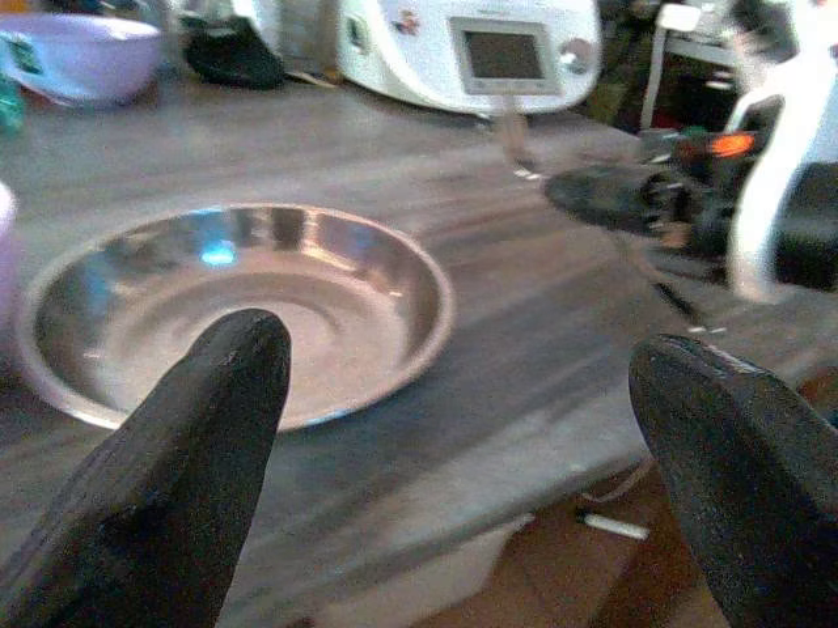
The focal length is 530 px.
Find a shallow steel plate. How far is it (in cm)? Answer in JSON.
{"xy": [114, 313], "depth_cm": 22.0}
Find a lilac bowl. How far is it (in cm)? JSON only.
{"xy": [50, 59], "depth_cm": 43.6}
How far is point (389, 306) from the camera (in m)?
0.253
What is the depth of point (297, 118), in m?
0.516
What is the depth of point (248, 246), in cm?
26.6
